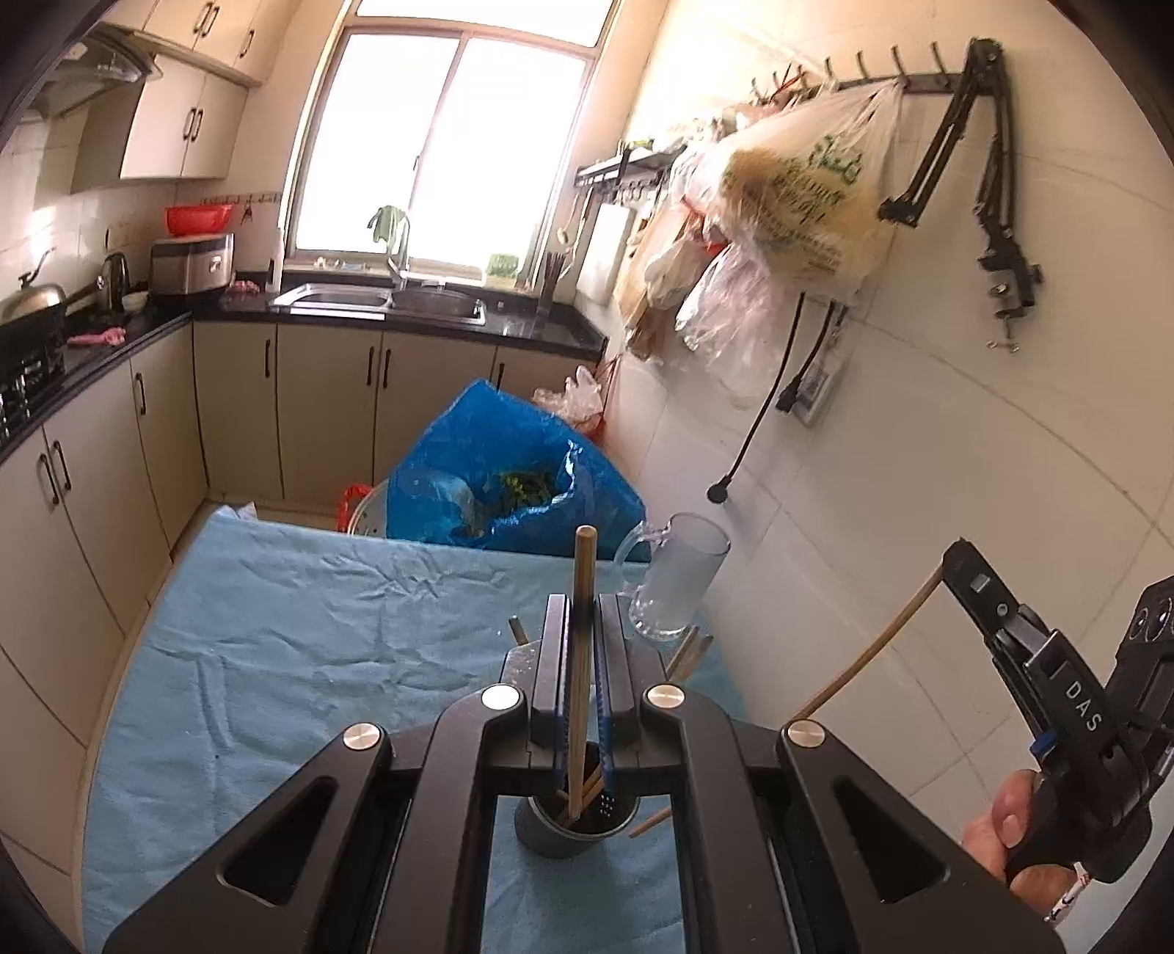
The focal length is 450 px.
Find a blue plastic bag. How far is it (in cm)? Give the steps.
Location: (446, 492)
Edges: (407, 456), (627, 481)
Span in the image = √((627 − 407)² + (481 − 456)²) = 221 px
Real span ≈ 40.7 cm
Distance = focal length × real span / span in the image = 450 × 40.7 / 221 = 82.9 cm
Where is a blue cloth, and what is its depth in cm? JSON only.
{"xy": [279, 637], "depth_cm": 38.1}
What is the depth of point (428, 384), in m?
1.360
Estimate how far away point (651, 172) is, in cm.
108.7
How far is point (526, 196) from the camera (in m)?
1.614
